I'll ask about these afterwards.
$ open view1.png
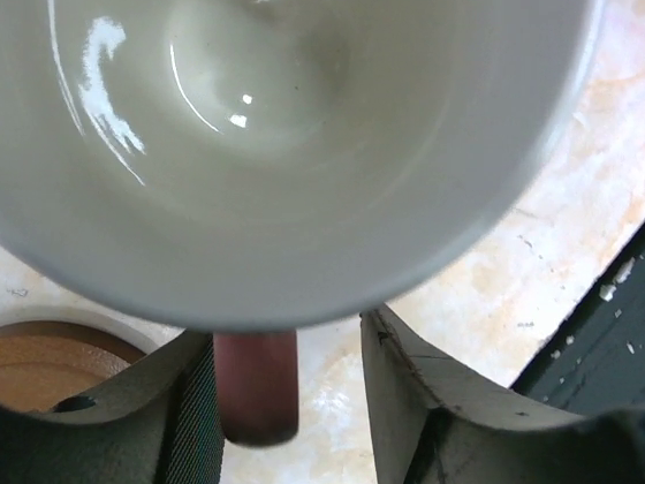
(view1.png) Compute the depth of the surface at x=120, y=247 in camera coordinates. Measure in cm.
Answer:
6.1 cm.
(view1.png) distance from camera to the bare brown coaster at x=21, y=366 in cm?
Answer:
16.9 cm.
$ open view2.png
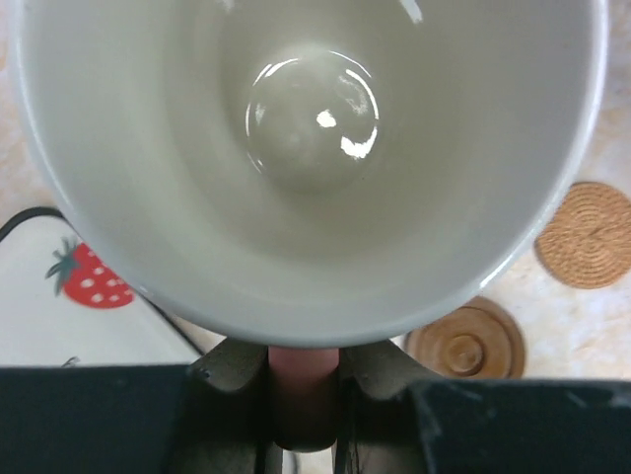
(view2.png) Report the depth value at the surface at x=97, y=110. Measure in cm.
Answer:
9.0 cm.
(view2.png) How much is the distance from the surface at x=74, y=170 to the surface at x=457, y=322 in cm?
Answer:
36.6 cm.
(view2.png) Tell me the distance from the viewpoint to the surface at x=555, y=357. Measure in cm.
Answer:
39.7 cm.
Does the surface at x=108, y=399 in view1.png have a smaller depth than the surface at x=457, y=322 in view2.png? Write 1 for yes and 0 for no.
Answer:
1
